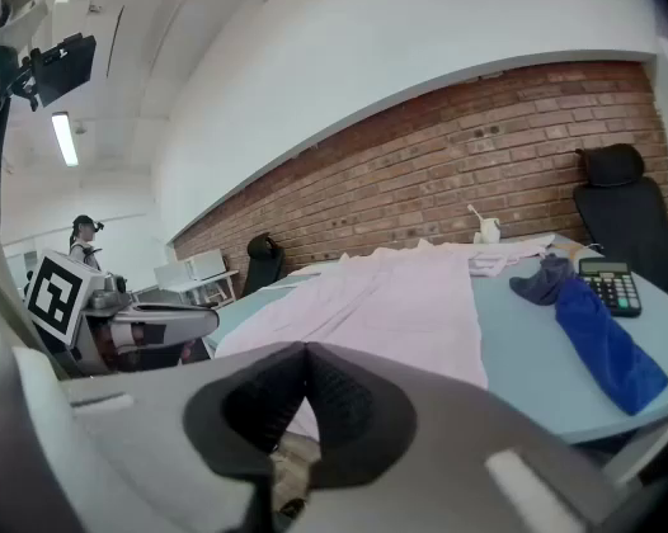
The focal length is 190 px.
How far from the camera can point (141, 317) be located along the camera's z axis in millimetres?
116

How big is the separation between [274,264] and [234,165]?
2.745ft

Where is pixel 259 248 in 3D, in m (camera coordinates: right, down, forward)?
(-0.489, -0.118, 1.196)

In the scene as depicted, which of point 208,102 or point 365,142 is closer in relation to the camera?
point 365,142

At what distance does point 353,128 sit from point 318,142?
0.742 ft

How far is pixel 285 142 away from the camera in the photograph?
2.991 feet

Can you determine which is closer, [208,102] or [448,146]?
[448,146]

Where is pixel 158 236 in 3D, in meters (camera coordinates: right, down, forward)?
(-3.348, -0.509, 2.736)

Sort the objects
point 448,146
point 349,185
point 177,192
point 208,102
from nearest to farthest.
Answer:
point 448,146
point 349,185
point 208,102
point 177,192

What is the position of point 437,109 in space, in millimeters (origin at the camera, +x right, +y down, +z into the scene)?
(473, -658, 632)

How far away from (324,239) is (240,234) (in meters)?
0.905

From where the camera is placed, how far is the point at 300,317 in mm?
446

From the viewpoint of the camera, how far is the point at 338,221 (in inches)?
41.40

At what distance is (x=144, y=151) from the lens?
208.6 cm

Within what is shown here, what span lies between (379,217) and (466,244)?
41.8 cm

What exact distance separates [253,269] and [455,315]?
1.314 m

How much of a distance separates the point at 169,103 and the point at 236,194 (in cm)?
208.5

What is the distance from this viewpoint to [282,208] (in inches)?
48.69

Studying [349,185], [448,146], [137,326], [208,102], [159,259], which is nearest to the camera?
[137,326]

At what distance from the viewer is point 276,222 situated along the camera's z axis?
4.281ft

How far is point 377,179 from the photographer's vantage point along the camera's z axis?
873 millimetres

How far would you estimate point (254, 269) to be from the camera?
4.359ft

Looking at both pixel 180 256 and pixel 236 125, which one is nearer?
pixel 236 125
